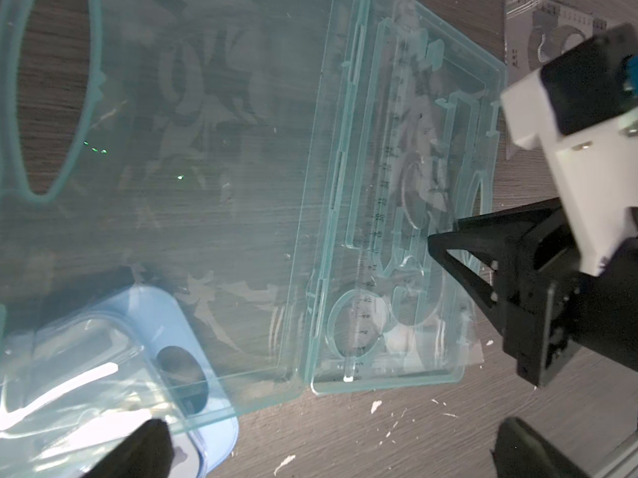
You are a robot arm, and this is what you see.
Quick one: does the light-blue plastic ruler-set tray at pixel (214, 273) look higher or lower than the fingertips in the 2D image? higher
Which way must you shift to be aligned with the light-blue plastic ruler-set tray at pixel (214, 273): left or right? left
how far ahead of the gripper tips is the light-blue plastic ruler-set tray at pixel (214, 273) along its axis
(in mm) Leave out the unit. 103
